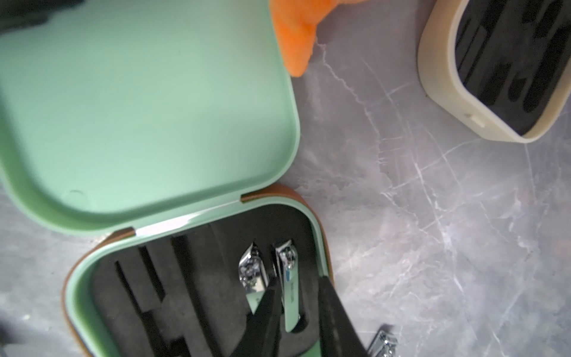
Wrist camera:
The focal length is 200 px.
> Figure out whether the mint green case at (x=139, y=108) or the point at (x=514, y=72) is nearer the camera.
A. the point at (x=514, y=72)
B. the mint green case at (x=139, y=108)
B.
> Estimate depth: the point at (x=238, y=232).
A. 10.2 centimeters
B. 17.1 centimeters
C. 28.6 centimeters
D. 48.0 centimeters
A.
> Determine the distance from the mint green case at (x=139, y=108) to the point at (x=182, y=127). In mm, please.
17 millimeters
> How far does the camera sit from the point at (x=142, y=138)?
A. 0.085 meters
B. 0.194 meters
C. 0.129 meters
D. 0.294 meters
A.
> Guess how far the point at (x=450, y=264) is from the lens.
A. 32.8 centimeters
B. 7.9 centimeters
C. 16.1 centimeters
C.
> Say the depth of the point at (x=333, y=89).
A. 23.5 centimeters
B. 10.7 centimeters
B.
